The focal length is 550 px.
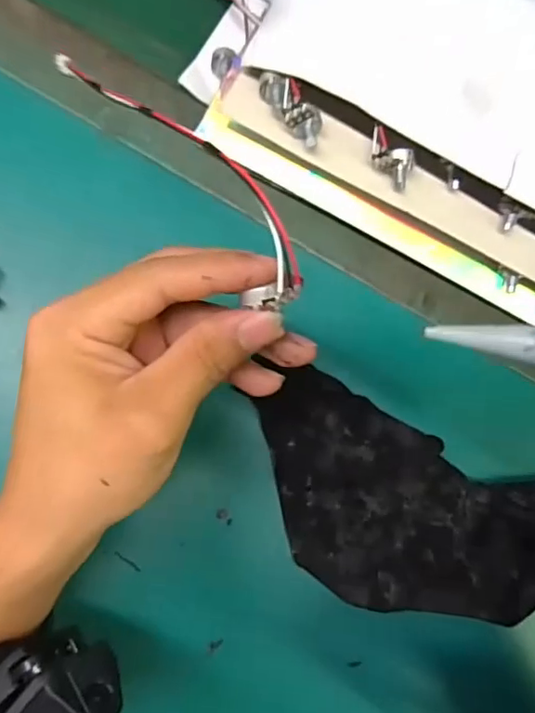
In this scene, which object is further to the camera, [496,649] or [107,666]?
[496,649]

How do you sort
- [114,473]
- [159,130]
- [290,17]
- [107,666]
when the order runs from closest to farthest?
[114,473] → [107,666] → [290,17] → [159,130]

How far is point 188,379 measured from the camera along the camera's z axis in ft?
0.602

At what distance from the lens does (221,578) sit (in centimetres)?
30.7

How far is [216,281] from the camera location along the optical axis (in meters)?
0.184

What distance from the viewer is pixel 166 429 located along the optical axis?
181mm

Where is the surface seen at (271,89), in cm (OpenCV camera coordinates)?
(0.2, -14.3, 29.4)

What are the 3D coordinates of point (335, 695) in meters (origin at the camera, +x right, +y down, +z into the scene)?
(0.039, 0.192, 0.312)

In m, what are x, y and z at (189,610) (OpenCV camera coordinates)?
(-0.044, 0.141, 0.305)

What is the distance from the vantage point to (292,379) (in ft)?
1.000

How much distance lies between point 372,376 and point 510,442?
9.0cm

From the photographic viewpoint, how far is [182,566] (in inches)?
11.96

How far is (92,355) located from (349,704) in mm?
260

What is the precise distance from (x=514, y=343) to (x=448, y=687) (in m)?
0.271

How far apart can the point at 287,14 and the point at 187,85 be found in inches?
3.00

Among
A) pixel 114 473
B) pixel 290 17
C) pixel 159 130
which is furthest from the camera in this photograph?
pixel 159 130

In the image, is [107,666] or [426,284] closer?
[107,666]

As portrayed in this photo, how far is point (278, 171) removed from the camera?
32.6 centimetres

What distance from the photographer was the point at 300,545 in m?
0.307

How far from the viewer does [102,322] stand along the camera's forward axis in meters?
0.180

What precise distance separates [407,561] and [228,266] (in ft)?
0.681

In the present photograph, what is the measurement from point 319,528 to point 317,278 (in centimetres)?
14.6
